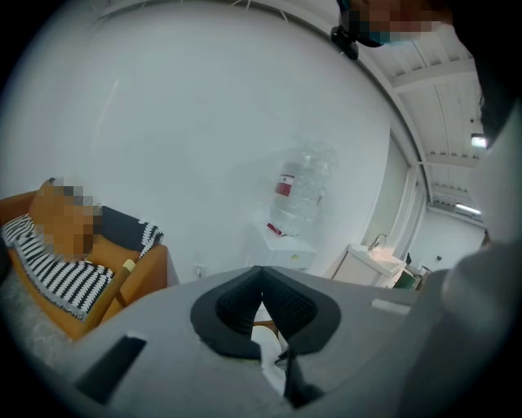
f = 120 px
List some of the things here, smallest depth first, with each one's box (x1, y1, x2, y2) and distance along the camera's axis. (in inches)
- clear plastic water bottle: [270, 142, 338, 237]; 21.4 in
- white rectangular object: [245, 224, 316, 270]; 22.2 in
- white wall socket: [193, 264, 206, 279]; 30.2 in

